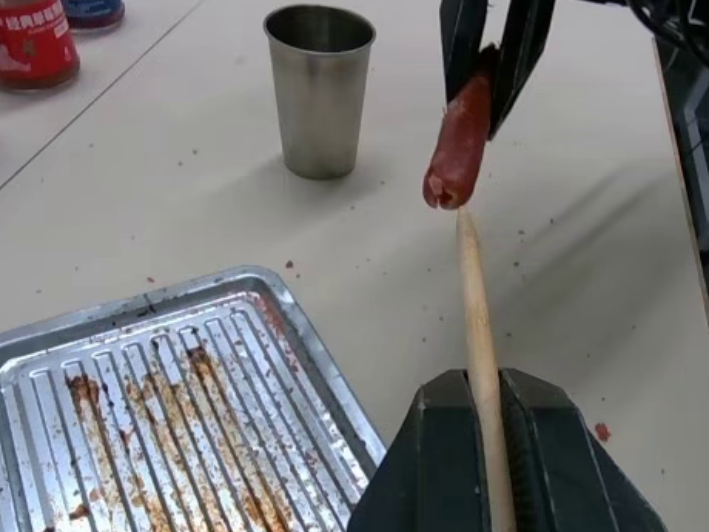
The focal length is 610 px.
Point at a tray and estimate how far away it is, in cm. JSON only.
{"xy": [39, 424], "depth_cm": 23.9}
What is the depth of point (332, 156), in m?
0.373
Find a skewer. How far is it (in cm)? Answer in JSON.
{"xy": [478, 304], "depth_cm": 11.1}
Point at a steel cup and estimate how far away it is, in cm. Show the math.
Pixel: (321, 88)
Opposite edges: (275, 92), (364, 92)
Size in pixels = 364 - 275 = 89 px
Real size ≈ 5.1 cm
Depth = focal length × real size / size in pixels = 610 × 5.1 / 89 = 35.0 cm
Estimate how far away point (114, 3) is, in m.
0.470
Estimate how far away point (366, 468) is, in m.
0.246
